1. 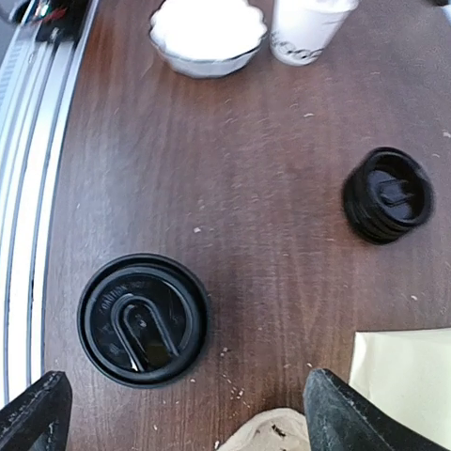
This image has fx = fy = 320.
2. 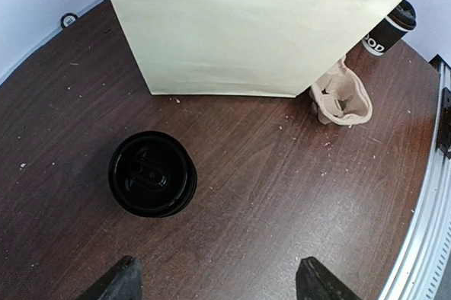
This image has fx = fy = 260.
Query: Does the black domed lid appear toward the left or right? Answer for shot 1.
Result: left
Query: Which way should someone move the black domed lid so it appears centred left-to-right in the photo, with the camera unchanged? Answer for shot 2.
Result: right
